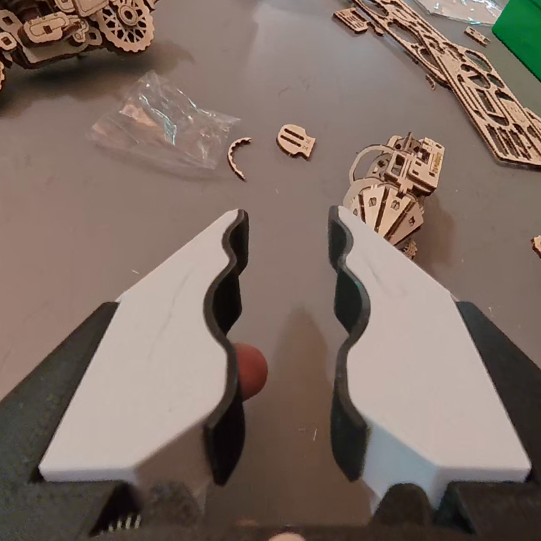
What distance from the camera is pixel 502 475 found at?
0.063 meters

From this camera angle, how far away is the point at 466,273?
10.15 inches

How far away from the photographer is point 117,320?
0.298ft

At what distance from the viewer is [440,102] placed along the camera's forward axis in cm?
37.0

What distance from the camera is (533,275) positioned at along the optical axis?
0.917ft

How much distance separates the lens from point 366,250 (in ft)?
0.355

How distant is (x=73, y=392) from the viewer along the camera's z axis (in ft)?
0.252

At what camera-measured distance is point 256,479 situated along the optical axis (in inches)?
6.27

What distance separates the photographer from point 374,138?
30.5 cm
